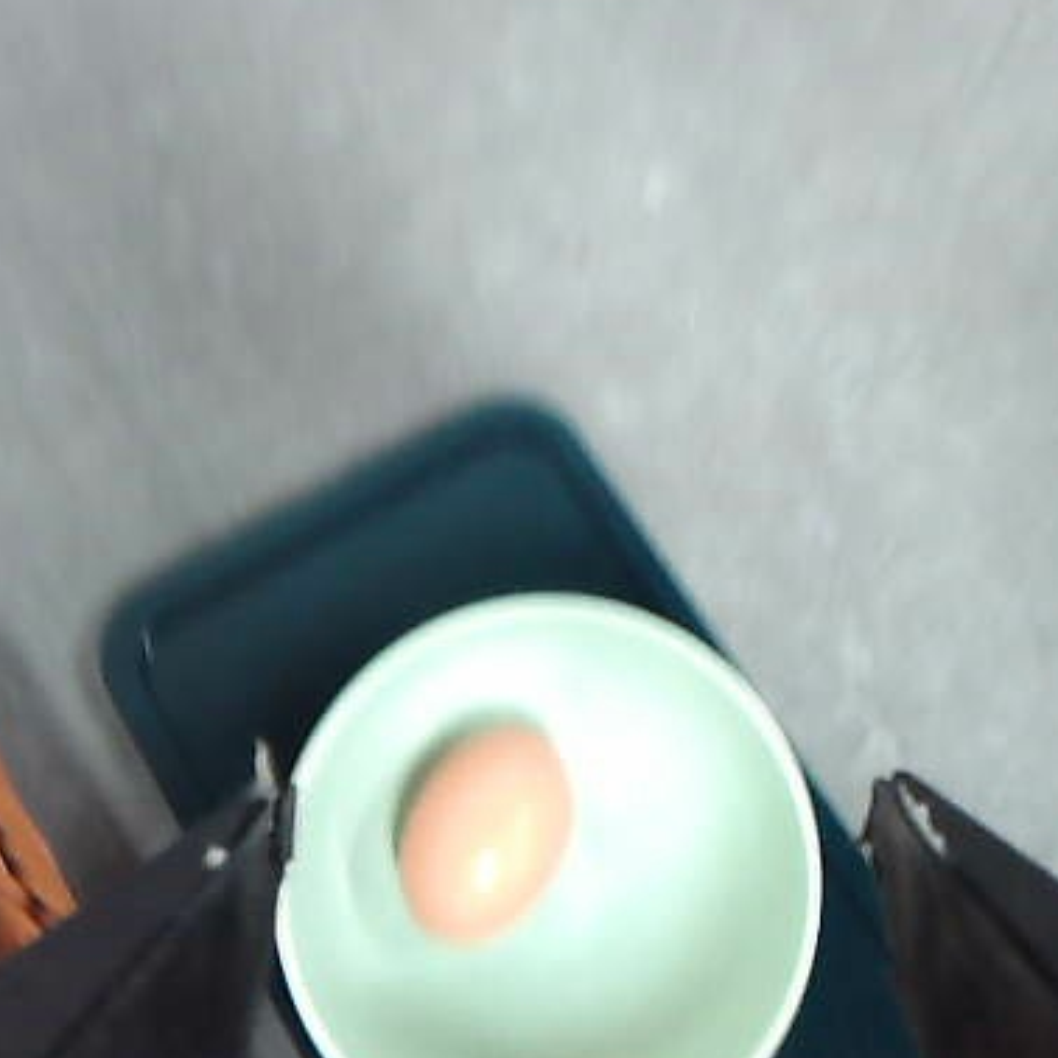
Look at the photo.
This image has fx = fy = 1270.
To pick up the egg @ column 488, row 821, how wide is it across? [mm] about 57 mm
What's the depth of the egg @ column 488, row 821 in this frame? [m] about 0.348 m
